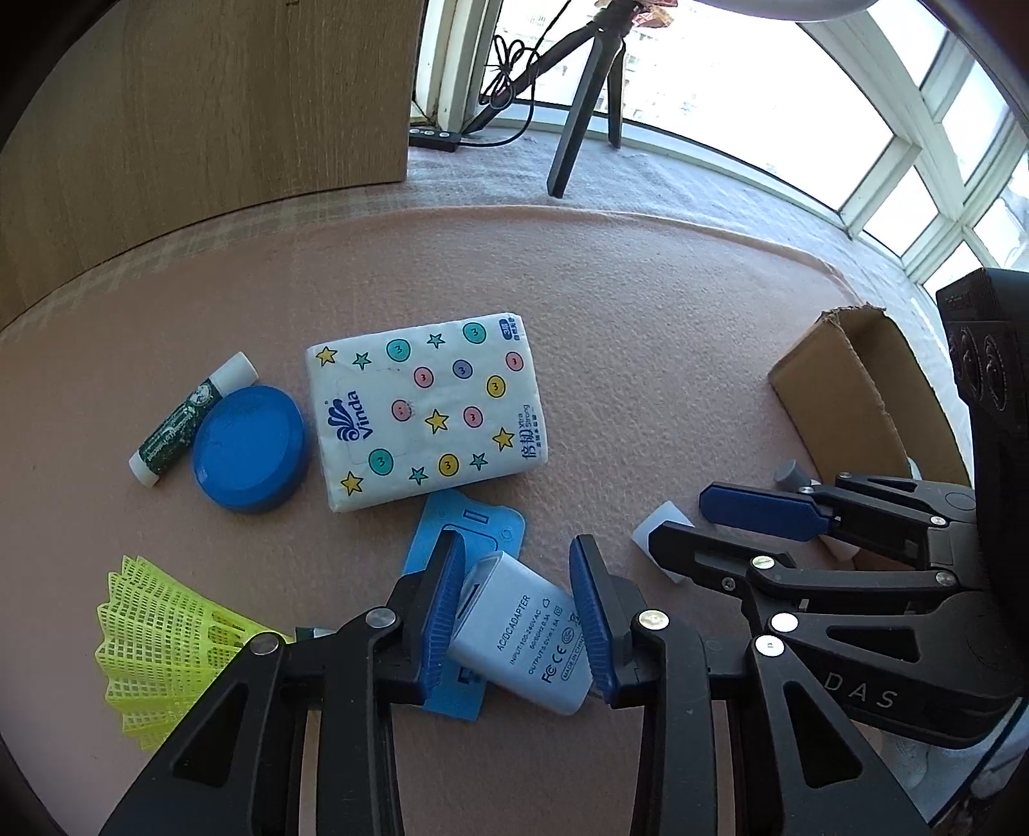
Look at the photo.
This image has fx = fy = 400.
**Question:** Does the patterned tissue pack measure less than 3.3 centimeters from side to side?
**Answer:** no

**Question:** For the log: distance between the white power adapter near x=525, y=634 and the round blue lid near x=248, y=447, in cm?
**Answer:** 11.4

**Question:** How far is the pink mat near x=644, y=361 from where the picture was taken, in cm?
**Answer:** 19.5

